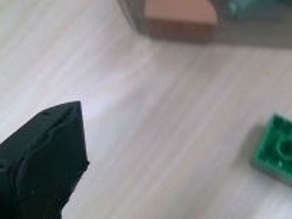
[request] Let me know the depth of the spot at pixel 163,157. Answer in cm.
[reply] About 20.8 cm
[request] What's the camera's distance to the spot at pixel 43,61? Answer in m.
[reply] About 0.242 m
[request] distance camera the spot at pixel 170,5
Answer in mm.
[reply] About 182 mm
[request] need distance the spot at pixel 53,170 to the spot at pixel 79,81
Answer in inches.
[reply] About 6.2 in
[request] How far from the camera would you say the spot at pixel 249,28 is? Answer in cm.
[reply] About 19.8 cm
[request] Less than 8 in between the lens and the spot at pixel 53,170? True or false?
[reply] True
